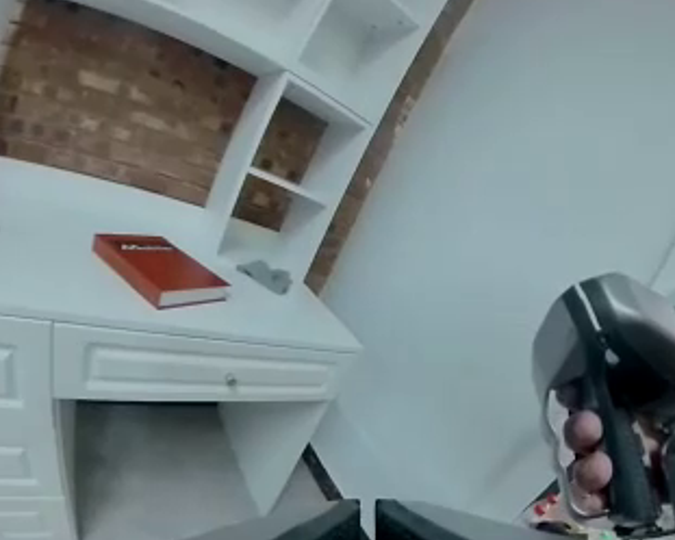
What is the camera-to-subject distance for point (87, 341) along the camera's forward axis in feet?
1.415

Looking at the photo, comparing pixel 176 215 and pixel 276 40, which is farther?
pixel 176 215

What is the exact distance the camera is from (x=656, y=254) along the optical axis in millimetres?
587

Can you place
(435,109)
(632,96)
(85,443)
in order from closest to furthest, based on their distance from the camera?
(632,96), (85,443), (435,109)

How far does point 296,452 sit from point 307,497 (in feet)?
1.313

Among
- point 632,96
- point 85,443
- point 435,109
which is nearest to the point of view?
point 632,96

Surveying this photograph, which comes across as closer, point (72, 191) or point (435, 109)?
point (72, 191)

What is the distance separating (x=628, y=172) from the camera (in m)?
0.674

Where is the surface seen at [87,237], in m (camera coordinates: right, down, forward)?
(-0.548, -0.092, 0.652)

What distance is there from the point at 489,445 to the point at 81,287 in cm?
99.8

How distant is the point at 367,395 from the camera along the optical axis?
1120 mm

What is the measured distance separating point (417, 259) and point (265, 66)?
731 mm

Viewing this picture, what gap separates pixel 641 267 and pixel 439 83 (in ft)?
3.301

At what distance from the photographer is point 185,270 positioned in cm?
63.8

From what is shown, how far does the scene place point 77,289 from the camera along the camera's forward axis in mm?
463

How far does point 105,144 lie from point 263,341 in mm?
783

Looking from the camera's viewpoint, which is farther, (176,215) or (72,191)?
(176,215)

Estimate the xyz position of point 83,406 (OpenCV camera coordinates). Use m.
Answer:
(-0.985, 0.472, 1.023)

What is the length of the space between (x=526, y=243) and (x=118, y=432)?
1.499m

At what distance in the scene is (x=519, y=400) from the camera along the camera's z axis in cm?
74.1

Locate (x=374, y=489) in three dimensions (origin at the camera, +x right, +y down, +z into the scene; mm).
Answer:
(123, 769, 988)

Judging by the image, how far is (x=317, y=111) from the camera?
3.266 feet

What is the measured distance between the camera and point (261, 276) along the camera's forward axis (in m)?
0.868
